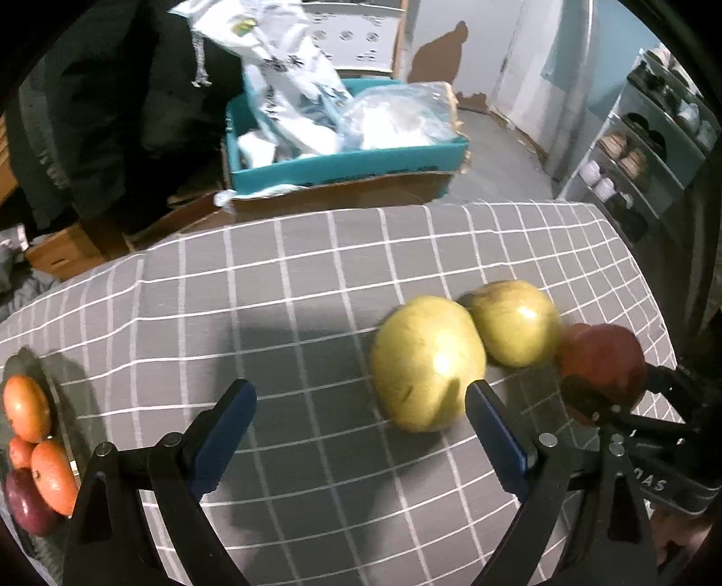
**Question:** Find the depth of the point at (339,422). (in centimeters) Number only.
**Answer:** 16.5

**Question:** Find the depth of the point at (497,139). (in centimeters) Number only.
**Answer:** 114.3

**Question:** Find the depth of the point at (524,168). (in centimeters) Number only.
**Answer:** 103.6

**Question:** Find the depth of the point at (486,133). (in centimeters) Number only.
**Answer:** 115.8

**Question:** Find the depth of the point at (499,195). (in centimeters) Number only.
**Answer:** 88.3

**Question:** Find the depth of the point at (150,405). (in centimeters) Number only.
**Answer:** 13.3

